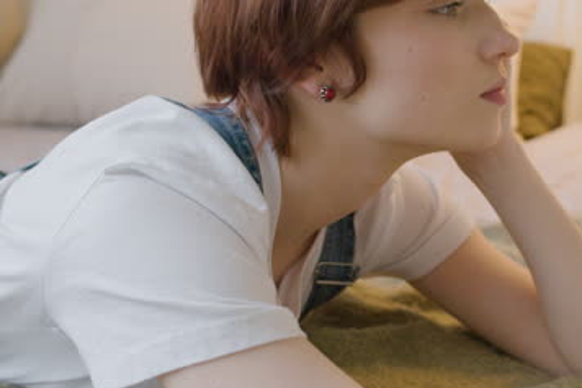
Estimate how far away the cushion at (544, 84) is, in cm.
209.2
